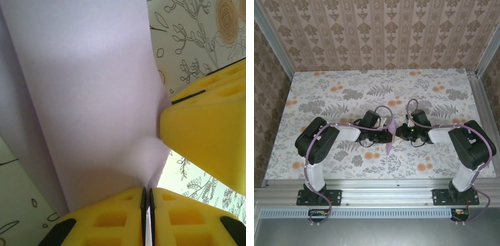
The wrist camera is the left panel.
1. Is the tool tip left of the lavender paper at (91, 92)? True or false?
false
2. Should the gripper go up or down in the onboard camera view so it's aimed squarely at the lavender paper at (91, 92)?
up
